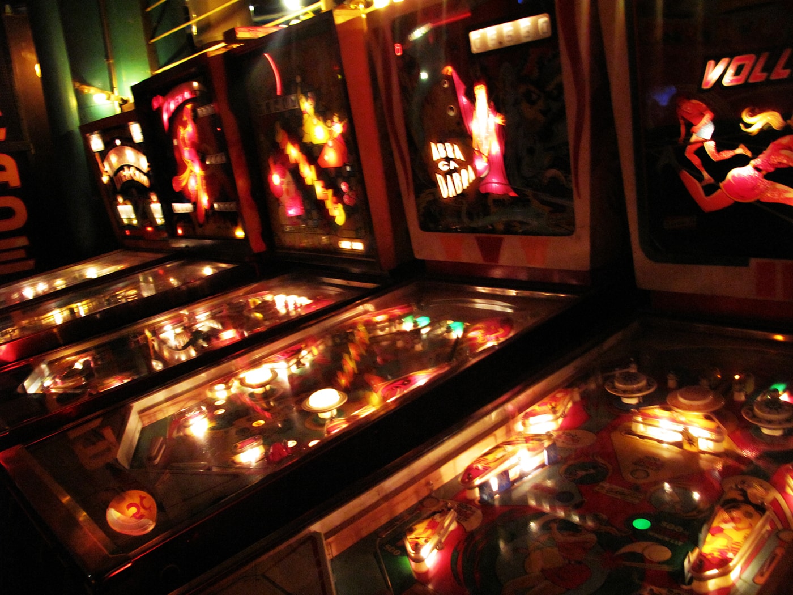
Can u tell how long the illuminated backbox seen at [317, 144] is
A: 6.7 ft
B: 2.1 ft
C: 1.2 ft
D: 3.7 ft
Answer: B
